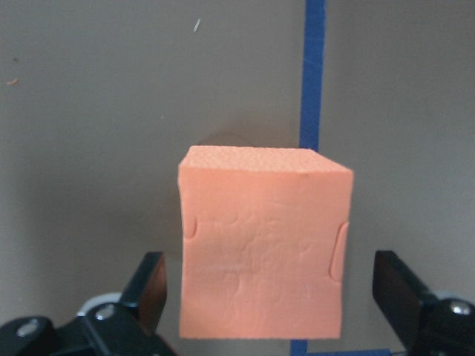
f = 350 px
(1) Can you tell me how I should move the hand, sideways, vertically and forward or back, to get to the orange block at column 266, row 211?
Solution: 3 mm left, 37 mm up and 42 mm back
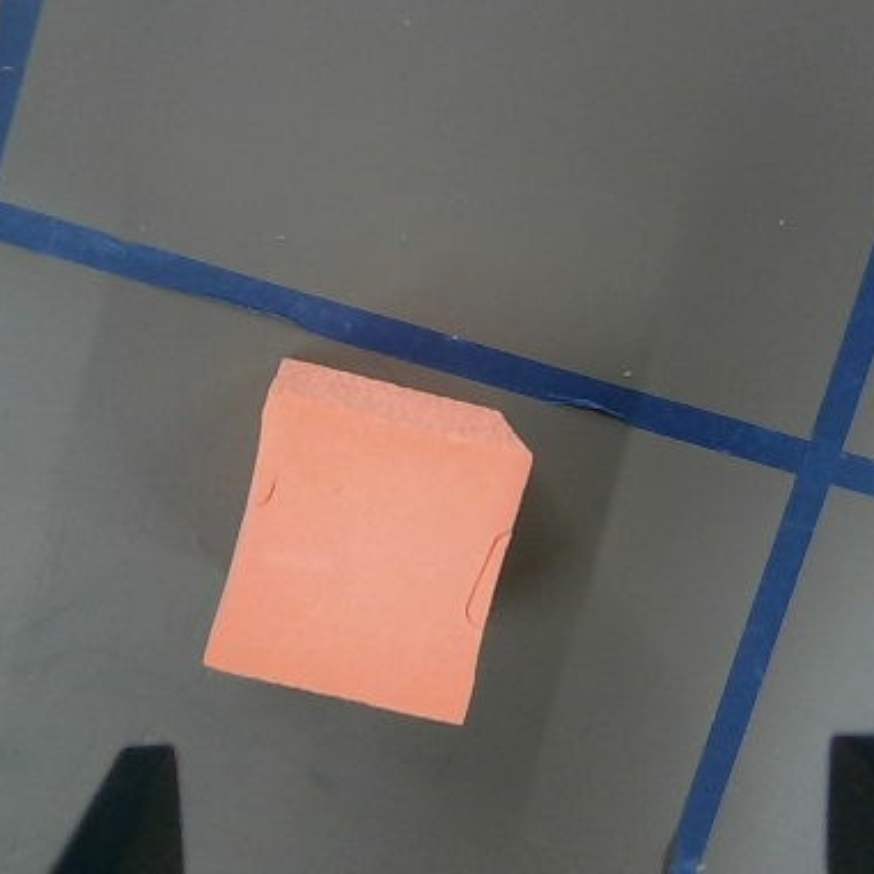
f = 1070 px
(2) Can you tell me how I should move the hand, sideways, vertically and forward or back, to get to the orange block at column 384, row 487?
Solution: 20 mm left, 29 mm up and 66 mm forward
